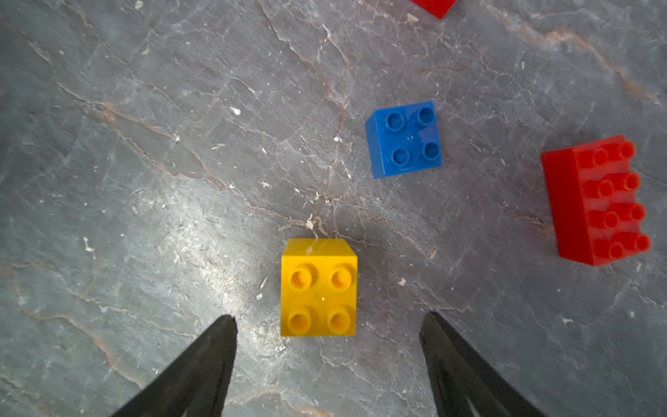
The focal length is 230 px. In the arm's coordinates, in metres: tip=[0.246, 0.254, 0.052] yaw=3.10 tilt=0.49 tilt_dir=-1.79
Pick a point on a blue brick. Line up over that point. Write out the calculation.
Blue brick: pixel (401, 129)
Where the gripper would land: (329, 333)
Offset right in the picture: about 0.036 m
Offset up in the picture: about 0.086 m
Picture right, in the arm's axes = (cos(yaw), sin(yaw)) = (cos(3.10), sin(3.10)) = (-0.999, 0.042)
Picture up, in the arm's axes = (-sin(yaw), cos(yaw)) = (-0.042, -0.999)
Move = offset right * picture right + offset up * picture up = 0.036 * (-0.999, 0.042) + 0.086 * (-0.042, -0.999) = (-0.040, -0.084) m
Target = tip + move = (0.246, 0.254) + (-0.040, -0.084) = (0.206, 0.170) m
Distance to move = sqrt((-0.040)^2 + (-0.084)^2) = 0.093 m
Lined up already (within 0.02 m)? 0.093 >= 0.02, so no
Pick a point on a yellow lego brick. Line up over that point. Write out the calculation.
Yellow lego brick: pixel (318, 277)
Where the gripper would land: (329, 333)
Offset right in the picture: about -0.005 m
Offset up in the picture: about 0.021 m
Picture right, in the arm's axes = (cos(yaw), sin(yaw)) = (cos(3.10), sin(3.10)) = (-0.999, 0.042)
Picture up, in the arm's axes = (-sin(yaw), cos(yaw)) = (-0.042, -0.999)
Move = offset right * picture right + offset up * picture up = -0.005 * (-0.999, 0.042) + 0.021 * (-0.042, -0.999) = (0.004, -0.021) m
Target = tip + move = (0.246, 0.254) + (0.004, -0.021) = (0.250, 0.233) m
Distance to move = sqrt(0.004^2 + (-0.021)^2) = 0.021 m
Lined up already (within 0.02 m)? 0.021 >= 0.02, so no
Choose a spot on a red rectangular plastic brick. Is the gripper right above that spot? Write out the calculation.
Red rectangular plastic brick: pixel (591, 181)
Where the gripper would land: (329, 333)
Offset right in the picture: about 0.146 m
Offset up in the picture: about 0.063 m
Picture right, in the arm's axes = (cos(yaw), sin(yaw)) = (cos(3.10), sin(3.10)) = (-0.999, 0.042)
Picture up, in the arm's axes = (-sin(yaw), cos(yaw)) = (-0.042, -0.999)
Move = offset right * picture right + offset up * picture up = 0.146 * (-0.999, 0.042) + 0.063 * (-0.042, -0.999) = (-0.148, -0.057) m
Target = tip + move = (0.246, 0.254) + (-0.148, -0.057) = (0.098, 0.197) m
Distance to move = sqrt((-0.148)^2 + (-0.057)^2) = 0.159 m
Lined up (within 0.02 m)? 0.159 >= 0.02, so no
